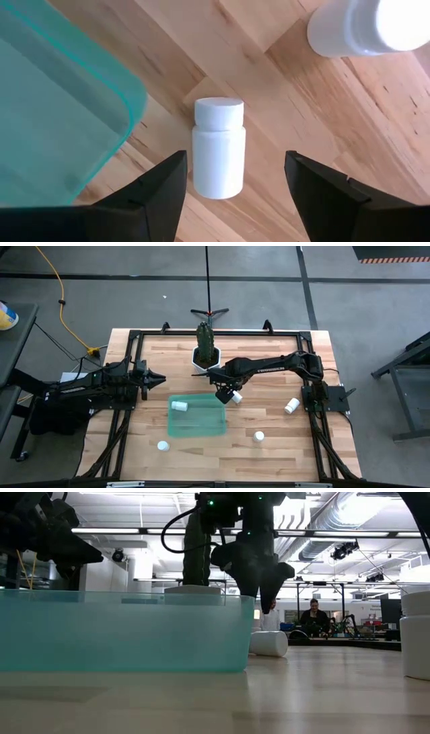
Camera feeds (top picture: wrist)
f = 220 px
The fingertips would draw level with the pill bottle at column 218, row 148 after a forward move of 40 millimetres.
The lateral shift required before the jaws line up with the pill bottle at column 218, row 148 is 12 millimetres to the left.
